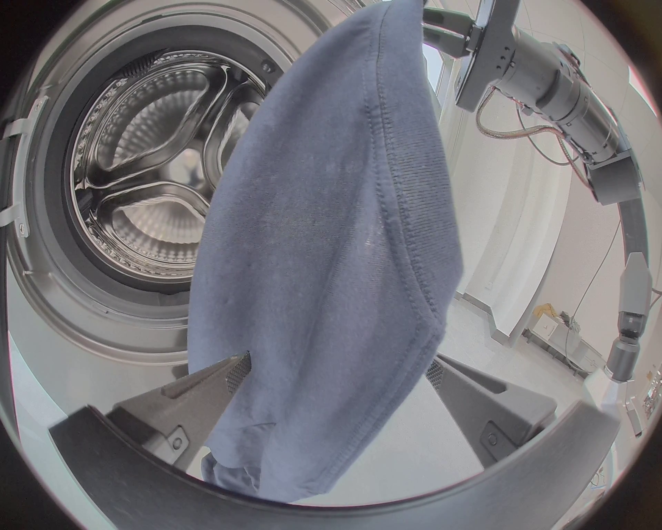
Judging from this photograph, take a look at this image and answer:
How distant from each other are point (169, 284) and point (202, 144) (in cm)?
30.9

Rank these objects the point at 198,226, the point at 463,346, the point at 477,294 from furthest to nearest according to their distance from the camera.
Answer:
the point at 477,294, the point at 463,346, the point at 198,226

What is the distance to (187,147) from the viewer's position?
10.70 inches

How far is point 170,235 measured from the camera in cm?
34.0

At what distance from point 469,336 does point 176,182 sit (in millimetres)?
1721

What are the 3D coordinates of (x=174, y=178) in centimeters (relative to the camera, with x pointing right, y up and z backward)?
(-33.6, 18.5, -28.7)

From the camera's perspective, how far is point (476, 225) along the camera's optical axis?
1.71 m

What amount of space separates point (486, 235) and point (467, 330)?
121.3 centimetres

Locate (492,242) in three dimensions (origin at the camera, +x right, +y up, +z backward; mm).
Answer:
(1928, 263, -1665)

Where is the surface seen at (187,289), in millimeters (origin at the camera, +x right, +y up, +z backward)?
(-195, -35, -205)

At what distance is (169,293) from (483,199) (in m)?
2.59

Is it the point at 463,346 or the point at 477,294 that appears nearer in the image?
the point at 463,346

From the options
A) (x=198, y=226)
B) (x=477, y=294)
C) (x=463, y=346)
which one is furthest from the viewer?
(x=477, y=294)

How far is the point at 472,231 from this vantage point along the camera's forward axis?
5.713 feet

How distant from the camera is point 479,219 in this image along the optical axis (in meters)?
1.68

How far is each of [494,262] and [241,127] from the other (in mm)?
2589

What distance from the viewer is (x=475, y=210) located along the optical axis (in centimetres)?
169.9

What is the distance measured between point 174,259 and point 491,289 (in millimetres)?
2782

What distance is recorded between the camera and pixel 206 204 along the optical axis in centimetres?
35.7

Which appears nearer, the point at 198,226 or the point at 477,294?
the point at 198,226

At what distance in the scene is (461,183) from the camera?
1775 millimetres

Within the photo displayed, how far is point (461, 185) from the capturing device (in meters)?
1.78
